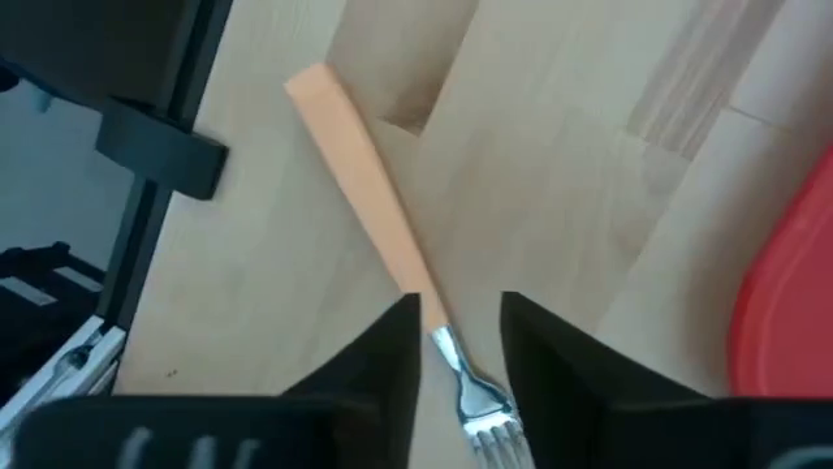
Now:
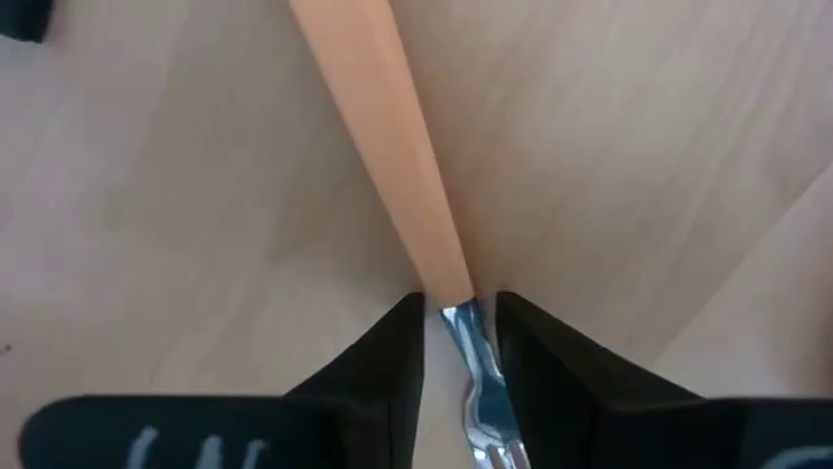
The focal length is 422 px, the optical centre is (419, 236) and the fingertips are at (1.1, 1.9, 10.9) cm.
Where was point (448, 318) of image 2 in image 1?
[433, 337]
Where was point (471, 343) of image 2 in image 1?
[456, 355]
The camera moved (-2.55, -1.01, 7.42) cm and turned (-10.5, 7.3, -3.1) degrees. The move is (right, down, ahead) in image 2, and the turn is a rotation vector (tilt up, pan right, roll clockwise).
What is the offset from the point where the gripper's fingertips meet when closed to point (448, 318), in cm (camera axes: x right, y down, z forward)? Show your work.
Same point in image 1: (433, 337)
Lens distortion: small
With the camera's turn undone = (433, 337) rotated by (10.5, -7.3, 3.1) degrees = (376, 257)
Parallax in x = 376 − 448 = -72 px
Pixels from centre = 376 − 419 = -43 px
Depth = (focal length × move right − pixels from centre × move ahead) / parallax = (422 × (-2.55) − (-43) × 7.42) / (-72) = (-1076.1 − (-319.06)) / (-72) = -757.04 / (-72) = 10.5 cm
Right of the camera = (x − centre x) × depth / focal length = (448 − 419) × 10.5 / 422 = 0.7 cm
Down from the camera = (y − centre y) × depth / focal length = (318 − 236) × 10.5 / 422 = 2.0 cm
From the fingertips = (right, down, depth) − fingertips = (0.7, 2.0, 10.5) − (1.1, 1.9, 10.9) = (-0.4, 0.1, -0.4) cm
Between the fingers? yes
